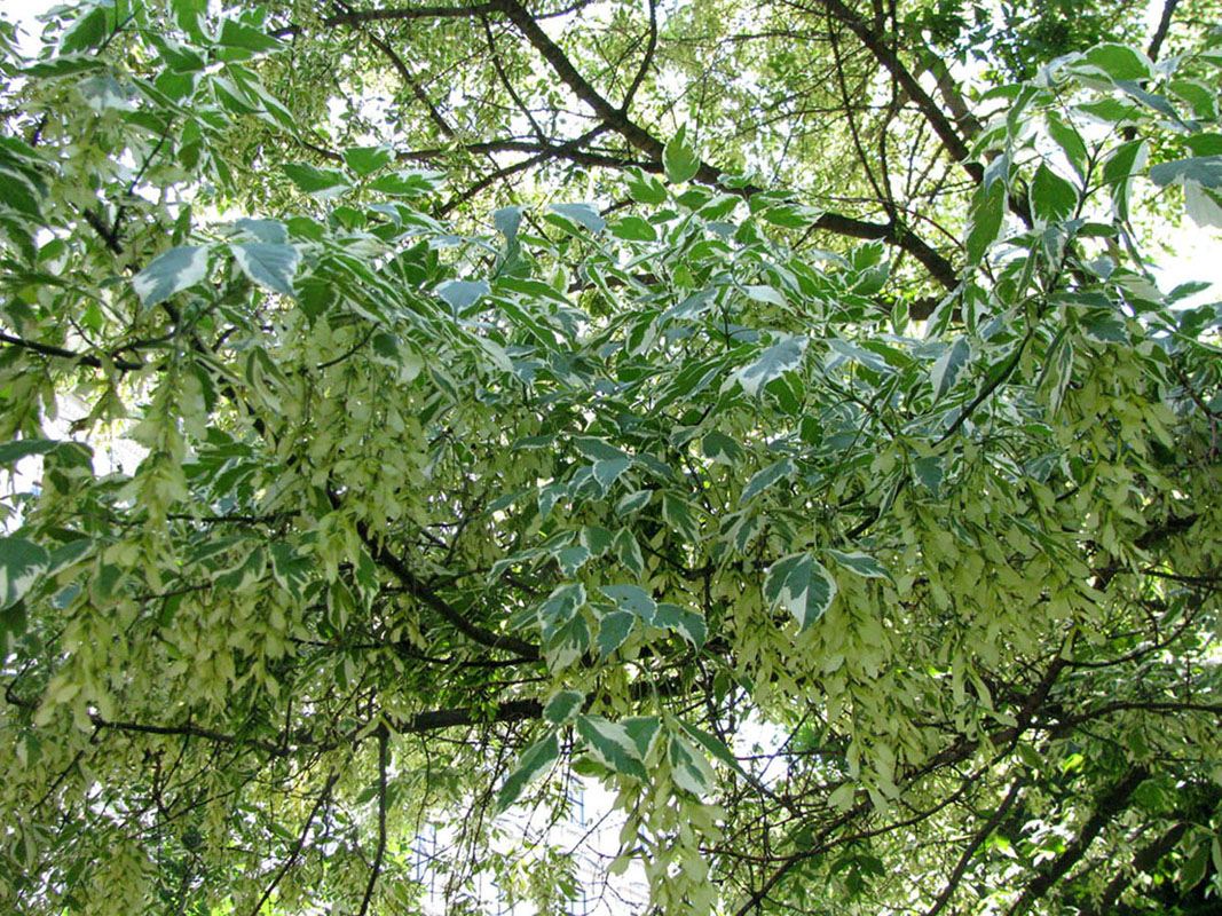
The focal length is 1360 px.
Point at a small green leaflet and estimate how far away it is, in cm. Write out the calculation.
Location: (985, 219)
Endpoints: (971, 262), (996, 181)
Apparent size = √((996 − 971)² + (262 − 181)²) = 85 px
True size ≈ 7.1 cm
Depth = focal length × true size / apparent size = 1360 × 7.1 / 85 = 113.6 cm
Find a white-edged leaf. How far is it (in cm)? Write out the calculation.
Location: (770, 364)
Endpoints: (727, 383), (806, 340)
Apparent size = √((806 − 727)² + (383 − 340)²) = 90 px
True size ≈ 7.4 cm
Depth = focal length × true size / apparent size = 1360 × 7.4 / 90 = 111.8 cm
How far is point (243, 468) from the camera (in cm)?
127.1
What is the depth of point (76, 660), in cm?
102.6
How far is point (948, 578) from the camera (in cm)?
130.3
